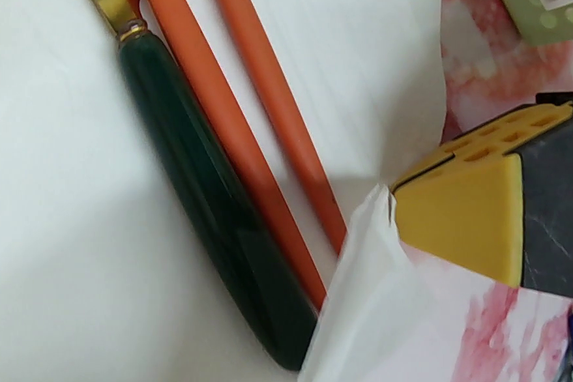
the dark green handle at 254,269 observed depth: 9.2 centimetres.
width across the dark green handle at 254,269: 1.3 centimetres.
